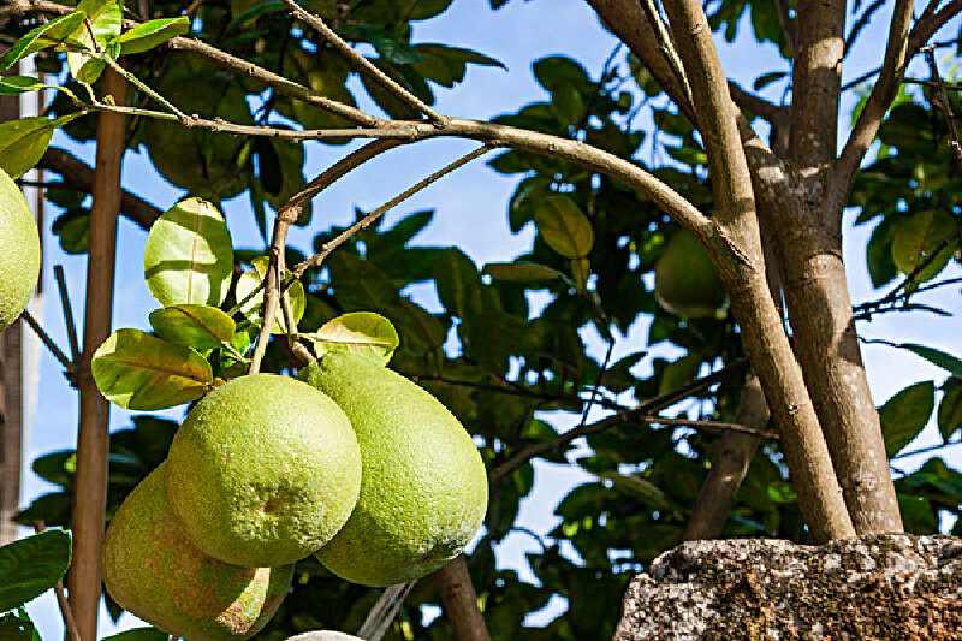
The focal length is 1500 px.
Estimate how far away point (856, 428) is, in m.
1.290
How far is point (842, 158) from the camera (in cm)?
141.2
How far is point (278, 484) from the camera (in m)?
1.023
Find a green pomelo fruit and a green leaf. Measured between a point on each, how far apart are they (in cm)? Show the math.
Green pomelo fruit: pixel (402, 476), depth ≈ 107.4 cm
Green leaf: pixel (149, 372), depth ≈ 112.0 cm
Offset across the image ≈ 20.4 cm
Depth offset = 112.0 - 107.4 = 4.6 cm
Distance = √(offset across the image² + depth offset²) = √(20.4² + 4.6²) = 20.9 cm
